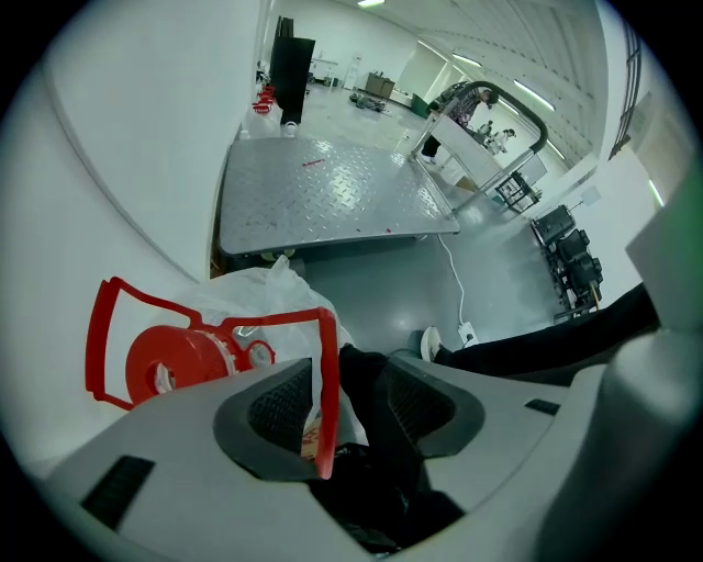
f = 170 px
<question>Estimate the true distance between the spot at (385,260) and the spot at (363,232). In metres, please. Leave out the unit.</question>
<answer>0.245</answer>
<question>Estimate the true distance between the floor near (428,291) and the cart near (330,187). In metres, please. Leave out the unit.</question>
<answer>0.642</answer>
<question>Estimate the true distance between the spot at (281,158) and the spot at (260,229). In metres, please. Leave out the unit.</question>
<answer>0.377</answer>
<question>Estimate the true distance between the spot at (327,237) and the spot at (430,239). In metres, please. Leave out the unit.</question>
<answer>0.691</answer>
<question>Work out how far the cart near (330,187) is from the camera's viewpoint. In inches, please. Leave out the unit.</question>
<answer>22.5</answer>
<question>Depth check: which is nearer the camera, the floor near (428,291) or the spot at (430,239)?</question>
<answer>floor near (428,291)</answer>
